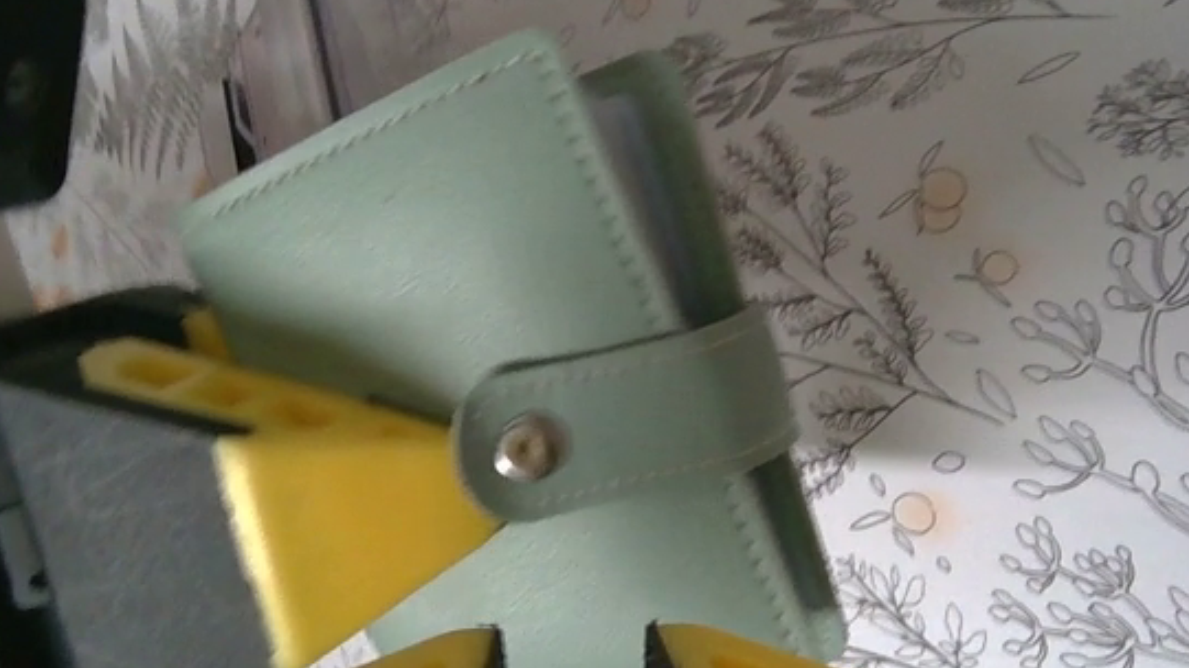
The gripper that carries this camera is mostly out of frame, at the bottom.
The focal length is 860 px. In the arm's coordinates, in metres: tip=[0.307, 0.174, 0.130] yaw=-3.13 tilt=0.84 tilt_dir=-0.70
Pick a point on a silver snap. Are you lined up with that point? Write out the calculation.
Silver snap: pixel (528, 449)
Going straight down, the gripper lands at: (758, 594)
Error right in the picture: about -0.021 m
Error up in the picture: about 0.022 m
Picture right, in the arm's axes = (cos(yaw), sin(yaw)) = (cos(-3.13), sin(-3.13)) = (-1.000, -0.012)
Picture up, in the arm's axes = (-sin(yaw), cos(yaw)) = (0.012, -1.000)
Move = error right * picture right + error up * picture up = -0.021 * (-1.000, -0.012) + 0.022 * (0.012, -1.000) = (0.021, -0.022) m
Goal = tip + move = (0.307, 0.174) + (0.021, -0.022) = (0.328, 0.152) m
Length of the move = sqrt(0.021^2 + (-0.022)^2) = 0.030 m
Lined up (within 0.02 m)? 0.030 >= 0.02, so no
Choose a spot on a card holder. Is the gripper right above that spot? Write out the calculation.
Card holder: pixel (453, 251)
Going straight down, the gripper lands at: (758, 594)
Error right in the picture: about -0.026 m
Error up in the picture: about 0.049 m
Picture right, in the arm's axes = (cos(yaw), sin(yaw)) = (cos(-3.13), sin(-3.13)) = (-1.000, -0.012)
Picture up, in the arm's axes = (-sin(yaw), cos(yaw)) = (0.012, -1.000)
Move = error right * picture right + error up * picture up = -0.026 * (-1.000, -0.012) + 0.049 * (0.012, -1.000) = (0.027, -0.049) m
Goal = tip + move = (0.307, 0.174) + (0.027, -0.049) = (0.334, 0.125) m
Length of the move = sqrt(0.027^2 + (-0.049)^2) = 0.056 m
Lined up (within 0.02 m)? 0.056 >= 0.02, so no
